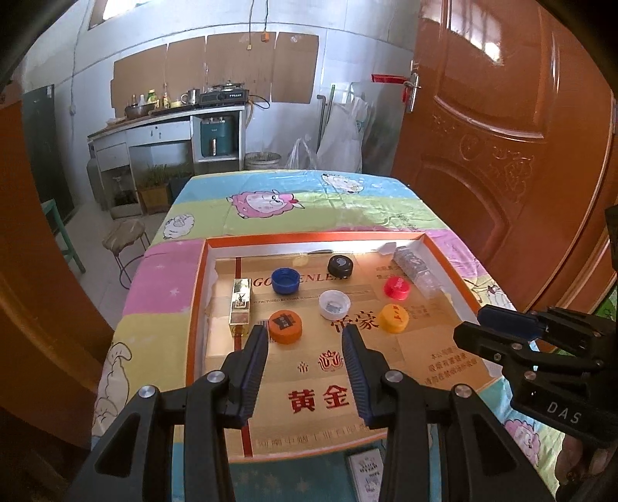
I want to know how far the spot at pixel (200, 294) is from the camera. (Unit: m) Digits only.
0.214

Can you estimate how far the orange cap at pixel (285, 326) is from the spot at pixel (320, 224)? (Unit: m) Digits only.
0.205

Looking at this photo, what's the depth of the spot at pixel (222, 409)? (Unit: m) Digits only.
0.066

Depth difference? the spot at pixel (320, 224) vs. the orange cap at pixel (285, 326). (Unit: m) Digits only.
0.162

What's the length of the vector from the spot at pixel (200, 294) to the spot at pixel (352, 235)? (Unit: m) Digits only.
0.192

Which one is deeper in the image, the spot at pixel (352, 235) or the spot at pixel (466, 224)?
spot at pixel (466, 224)

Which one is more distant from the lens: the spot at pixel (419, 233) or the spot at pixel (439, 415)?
spot at pixel (419, 233)

